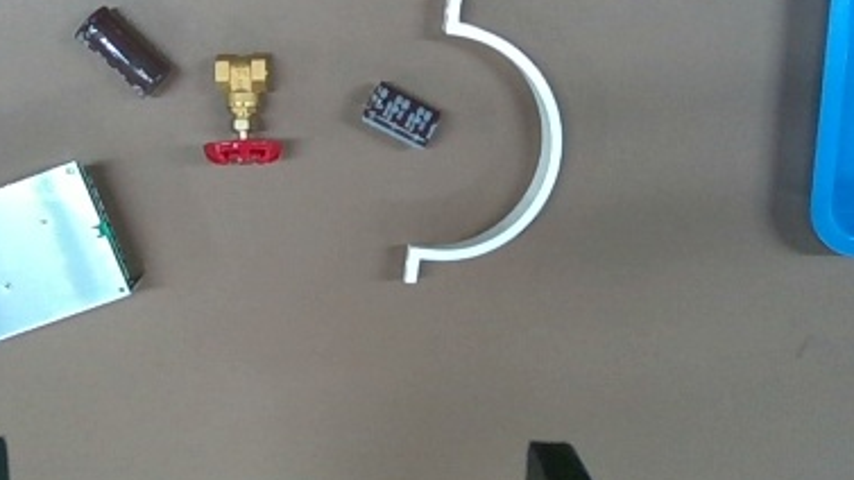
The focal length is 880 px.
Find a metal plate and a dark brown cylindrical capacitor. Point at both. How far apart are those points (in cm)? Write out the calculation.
Metal plate: pixel (21, 256), depth ≈ 59.2 cm
Dark brown cylindrical capacitor: pixel (112, 37), depth ≈ 58.0 cm
Offset across the image ≈ 16.0 cm
Depth offset = 59.2 - 58.0 = 1.2 cm
Total distance = √(offset across the image² + depth offset²) = √(16.0² + 1.2²) = 16.0 cm
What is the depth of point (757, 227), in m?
0.623
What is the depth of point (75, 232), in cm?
58.8
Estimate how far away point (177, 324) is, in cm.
64.0
